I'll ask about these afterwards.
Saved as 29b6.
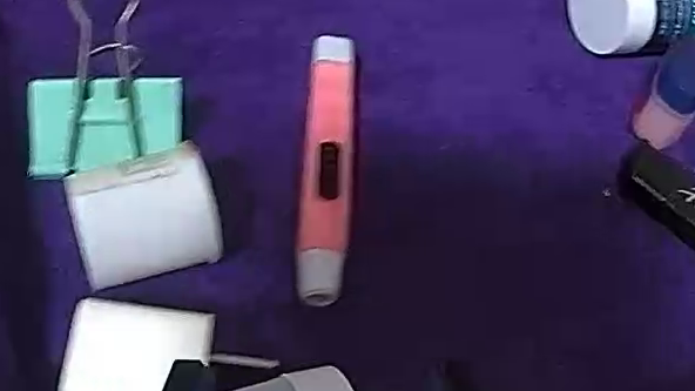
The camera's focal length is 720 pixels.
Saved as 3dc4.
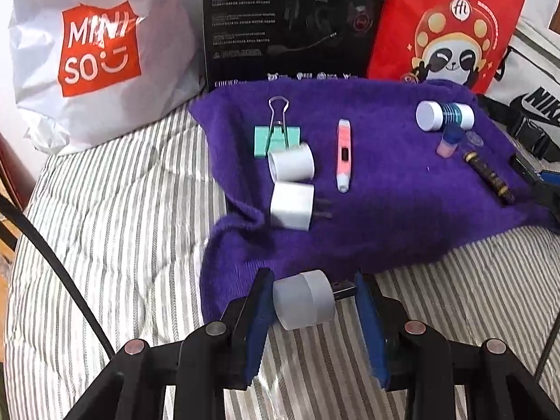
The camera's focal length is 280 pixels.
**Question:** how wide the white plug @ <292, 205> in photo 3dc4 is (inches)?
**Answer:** about 1.1 inches

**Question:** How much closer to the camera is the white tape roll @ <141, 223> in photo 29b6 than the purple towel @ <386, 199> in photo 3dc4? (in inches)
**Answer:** 3.0 inches

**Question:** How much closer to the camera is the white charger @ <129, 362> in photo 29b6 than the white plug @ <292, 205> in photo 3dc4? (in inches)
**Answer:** 1.9 inches

